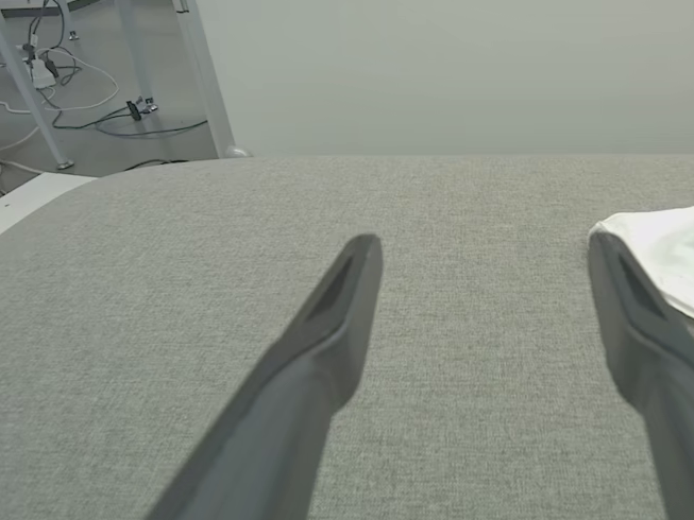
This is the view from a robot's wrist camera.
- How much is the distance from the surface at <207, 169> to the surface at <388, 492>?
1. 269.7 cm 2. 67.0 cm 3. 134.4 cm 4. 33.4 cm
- 4.
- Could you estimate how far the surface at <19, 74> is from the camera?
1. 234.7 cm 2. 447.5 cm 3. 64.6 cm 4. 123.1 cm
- 4.
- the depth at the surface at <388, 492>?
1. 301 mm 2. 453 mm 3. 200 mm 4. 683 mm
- 3.
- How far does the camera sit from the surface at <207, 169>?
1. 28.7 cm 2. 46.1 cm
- 2.
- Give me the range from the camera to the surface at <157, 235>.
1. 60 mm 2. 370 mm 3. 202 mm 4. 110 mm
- 2.
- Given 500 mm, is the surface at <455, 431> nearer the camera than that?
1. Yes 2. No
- 1.
